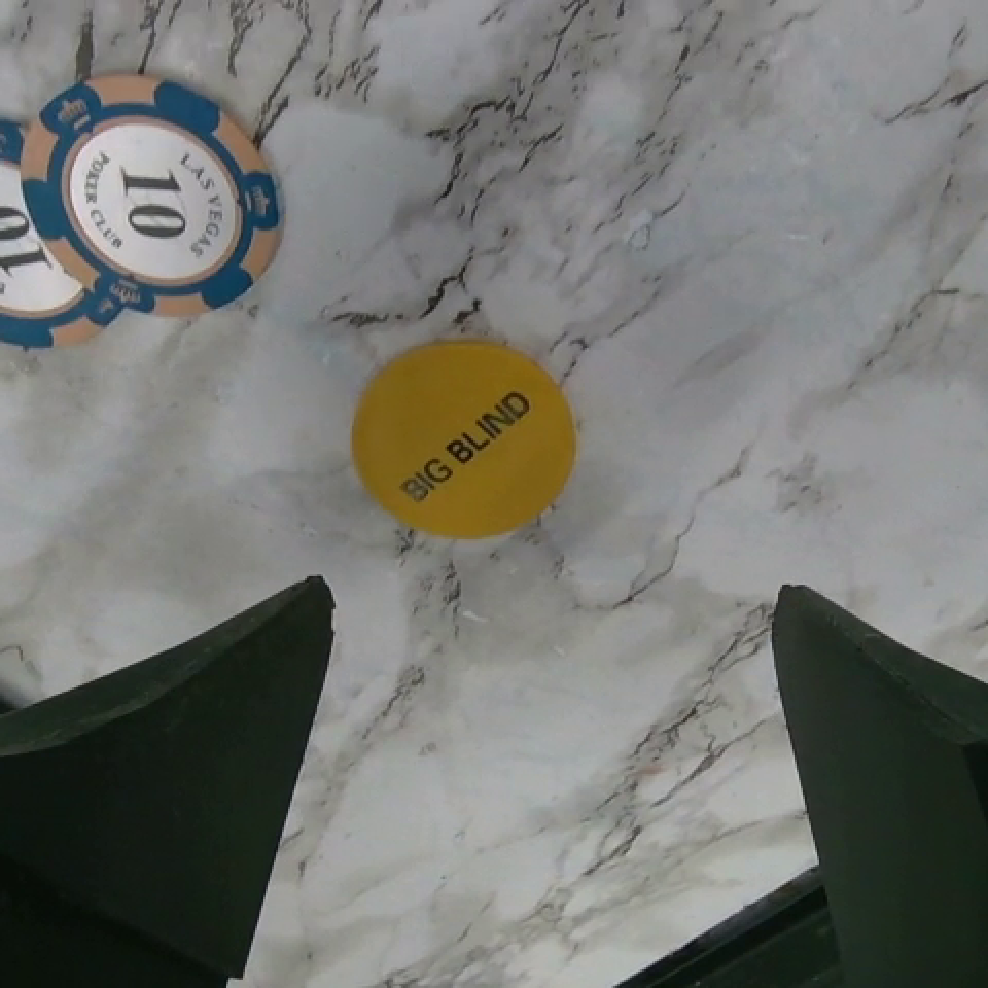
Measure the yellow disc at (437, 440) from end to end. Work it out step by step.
Physical size ≈ 4.8 cm
Edge pixels: (353, 440), (575, 440)
Apparent size = 575 - 353 = 222 px
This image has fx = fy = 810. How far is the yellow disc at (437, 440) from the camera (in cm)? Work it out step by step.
Depth = focal length × physical size / apparent size = 810 × 4.8 / 222 = 17.5 cm
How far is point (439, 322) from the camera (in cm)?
16.2
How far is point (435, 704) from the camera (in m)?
0.220
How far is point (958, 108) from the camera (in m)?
0.151
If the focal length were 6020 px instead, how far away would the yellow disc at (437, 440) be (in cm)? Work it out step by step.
Depth = focal length × physical size / apparent size = 6020 × 4.8 / 222 = 130.2 cm
